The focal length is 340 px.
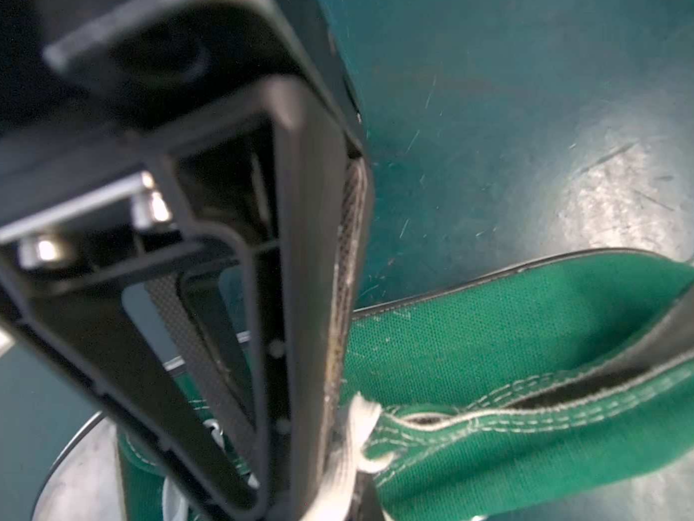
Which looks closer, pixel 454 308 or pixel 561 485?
pixel 561 485

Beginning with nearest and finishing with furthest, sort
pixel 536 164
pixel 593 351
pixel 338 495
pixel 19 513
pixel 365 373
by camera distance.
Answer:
pixel 338 495, pixel 593 351, pixel 365 373, pixel 536 164, pixel 19 513

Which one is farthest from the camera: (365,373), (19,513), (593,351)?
(19,513)

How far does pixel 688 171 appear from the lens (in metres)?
0.133

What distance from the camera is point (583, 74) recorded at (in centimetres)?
14.9

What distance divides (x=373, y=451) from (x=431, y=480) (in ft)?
0.067

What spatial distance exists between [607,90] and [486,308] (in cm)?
11.0

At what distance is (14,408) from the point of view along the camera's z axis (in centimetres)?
18.3

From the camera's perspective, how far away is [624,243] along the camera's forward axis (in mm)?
133

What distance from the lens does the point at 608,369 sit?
3.44 inches

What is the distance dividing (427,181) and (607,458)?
113mm

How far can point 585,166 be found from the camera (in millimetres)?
142

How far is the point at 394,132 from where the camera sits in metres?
0.164

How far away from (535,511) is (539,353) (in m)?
0.069

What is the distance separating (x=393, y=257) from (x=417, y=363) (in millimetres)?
53

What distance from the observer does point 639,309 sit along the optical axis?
94 millimetres

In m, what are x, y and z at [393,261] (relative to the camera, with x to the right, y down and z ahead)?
(0.021, 0.001, 0.152)

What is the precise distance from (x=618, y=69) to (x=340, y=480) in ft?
0.600

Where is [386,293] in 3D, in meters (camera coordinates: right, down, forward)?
(0.018, 0.015, 0.151)

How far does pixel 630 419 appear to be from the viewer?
0.080 meters

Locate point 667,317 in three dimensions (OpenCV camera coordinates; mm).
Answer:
(80, 13, 82)

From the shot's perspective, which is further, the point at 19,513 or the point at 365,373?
the point at 19,513
